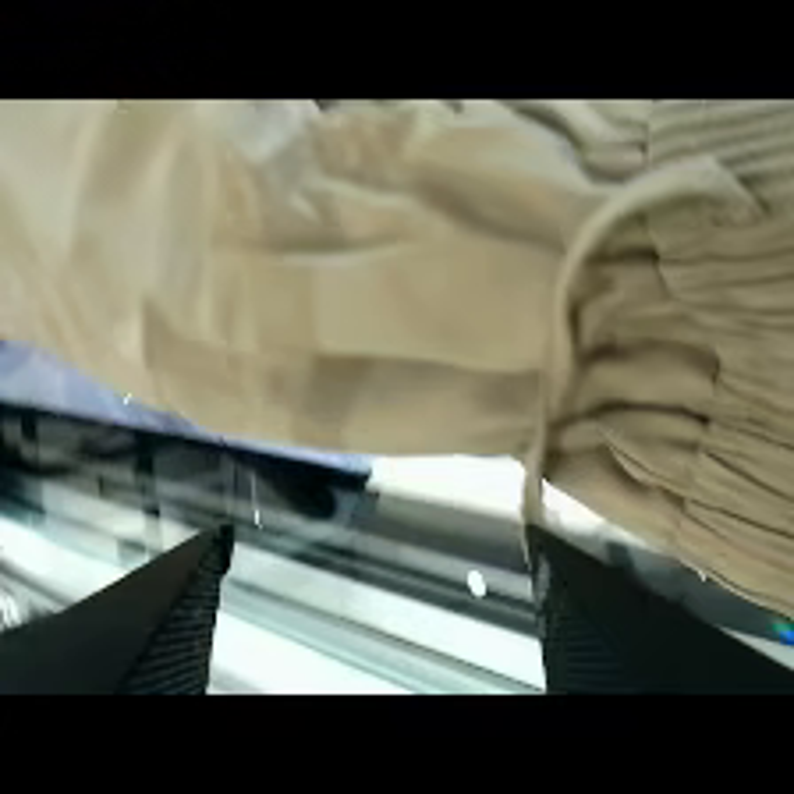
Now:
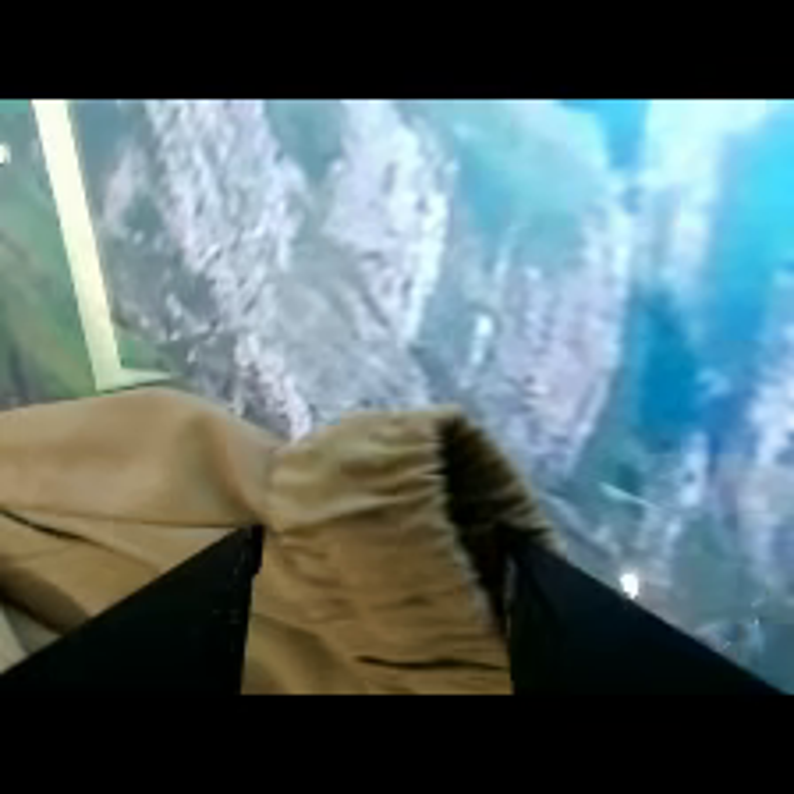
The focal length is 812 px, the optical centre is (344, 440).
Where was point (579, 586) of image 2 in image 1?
on the gripper
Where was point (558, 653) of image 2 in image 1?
on the gripper
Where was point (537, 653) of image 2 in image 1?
on the gripper
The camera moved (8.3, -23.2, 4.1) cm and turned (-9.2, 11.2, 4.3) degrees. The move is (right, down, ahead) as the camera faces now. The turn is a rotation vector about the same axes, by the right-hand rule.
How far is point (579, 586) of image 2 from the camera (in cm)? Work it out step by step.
In image 1: it moves with the camera, so can't triangulate
Depth ≈ 13.4 cm
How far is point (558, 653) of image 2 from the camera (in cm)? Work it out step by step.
In image 1: it moves with the camera, so can't triangulate
Depth ≈ 12.6 cm
